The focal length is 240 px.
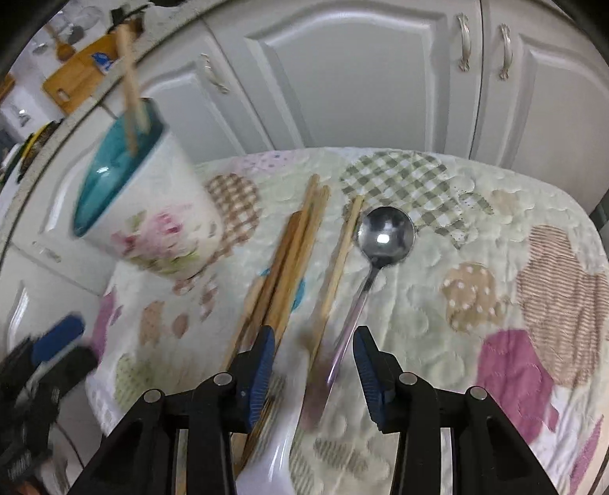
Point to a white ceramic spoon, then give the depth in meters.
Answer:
[274, 456], 0.109 meters

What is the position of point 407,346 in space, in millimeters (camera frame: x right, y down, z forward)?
(63, 59, 129)

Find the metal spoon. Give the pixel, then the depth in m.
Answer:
(384, 236), 0.151 m

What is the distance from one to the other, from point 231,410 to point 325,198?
173 mm

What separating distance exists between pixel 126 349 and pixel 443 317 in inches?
11.80

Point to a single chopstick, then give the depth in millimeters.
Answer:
[338,268], 169 millimeters

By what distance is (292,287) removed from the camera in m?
0.17

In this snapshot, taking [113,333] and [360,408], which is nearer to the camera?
[360,408]

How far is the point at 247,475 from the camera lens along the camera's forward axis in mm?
103

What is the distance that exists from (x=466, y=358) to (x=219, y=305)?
185 millimetres

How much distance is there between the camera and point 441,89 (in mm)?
297

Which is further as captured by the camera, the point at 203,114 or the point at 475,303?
the point at 203,114

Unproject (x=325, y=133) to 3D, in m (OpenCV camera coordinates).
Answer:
(0.043, -0.245, 0.477)

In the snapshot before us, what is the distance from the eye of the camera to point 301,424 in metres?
0.12

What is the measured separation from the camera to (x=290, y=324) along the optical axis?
159 millimetres

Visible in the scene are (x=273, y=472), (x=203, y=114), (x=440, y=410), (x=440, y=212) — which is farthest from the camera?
(x=203, y=114)

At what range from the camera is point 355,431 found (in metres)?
0.11

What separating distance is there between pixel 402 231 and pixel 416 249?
0.02m

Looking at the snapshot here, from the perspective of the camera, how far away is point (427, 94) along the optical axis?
320 millimetres

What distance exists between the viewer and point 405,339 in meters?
0.13
